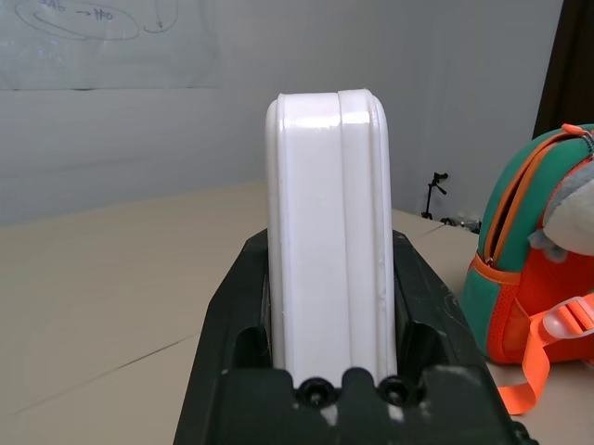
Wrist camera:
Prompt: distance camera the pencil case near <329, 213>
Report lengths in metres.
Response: Depth: 0.084 metres.

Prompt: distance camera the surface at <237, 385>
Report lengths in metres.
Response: Depth: 0.062 metres.

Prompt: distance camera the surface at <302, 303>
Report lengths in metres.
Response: Depth: 0.082 metres.

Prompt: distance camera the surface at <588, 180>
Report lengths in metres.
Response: Depth: 0.318 metres.

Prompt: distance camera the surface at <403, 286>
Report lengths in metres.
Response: Depth: 0.086 metres.

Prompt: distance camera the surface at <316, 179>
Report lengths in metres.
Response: Depth: 0.084 metres.

